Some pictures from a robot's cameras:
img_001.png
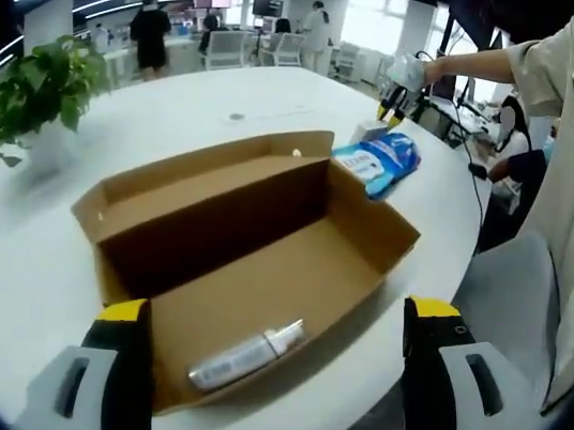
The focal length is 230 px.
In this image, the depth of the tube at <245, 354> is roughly 0.168 m.
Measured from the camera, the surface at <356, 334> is 0.222 m away.
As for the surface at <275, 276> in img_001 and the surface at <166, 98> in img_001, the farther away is the surface at <166, 98> in img_001.
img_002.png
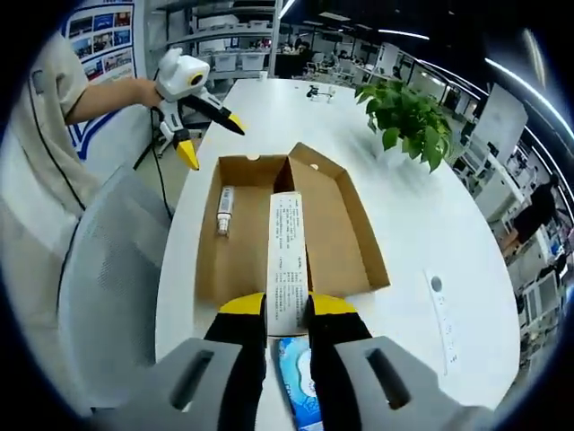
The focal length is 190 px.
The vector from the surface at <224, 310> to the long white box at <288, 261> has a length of 0.057 m.
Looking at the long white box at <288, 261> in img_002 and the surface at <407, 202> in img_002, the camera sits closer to the long white box at <288, 261> in img_002.
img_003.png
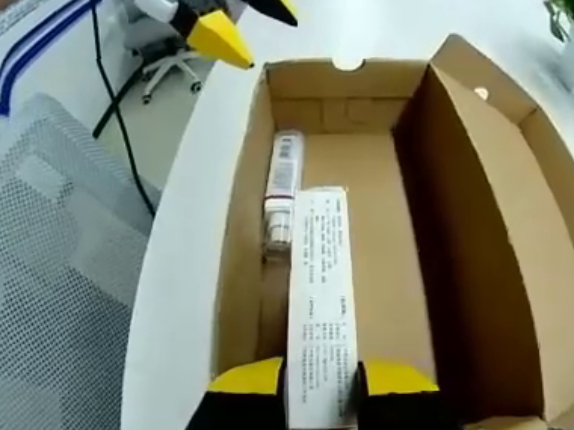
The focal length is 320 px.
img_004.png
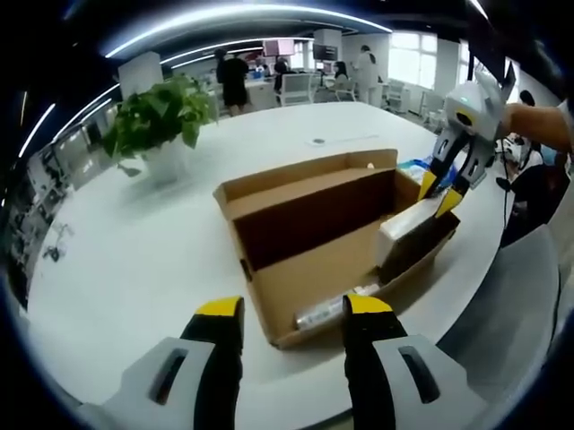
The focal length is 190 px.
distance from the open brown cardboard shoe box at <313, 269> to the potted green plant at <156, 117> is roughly 0.455 m
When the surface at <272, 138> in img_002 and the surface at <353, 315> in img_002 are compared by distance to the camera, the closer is the surface at <353, 315> in img_002.
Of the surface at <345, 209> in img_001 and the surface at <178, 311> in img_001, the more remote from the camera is the surface at <345, 209> in img_001.
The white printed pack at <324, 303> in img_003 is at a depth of 0.129 m.
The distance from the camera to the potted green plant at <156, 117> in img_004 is 0.304 m.
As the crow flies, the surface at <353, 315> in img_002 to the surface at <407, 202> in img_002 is 0.529 m.
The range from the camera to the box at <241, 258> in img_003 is 0.185 m.
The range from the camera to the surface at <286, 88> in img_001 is 0.761 m.
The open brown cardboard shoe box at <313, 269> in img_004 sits 0.266 m from the camera.
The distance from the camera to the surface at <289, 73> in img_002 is 2.208 m.
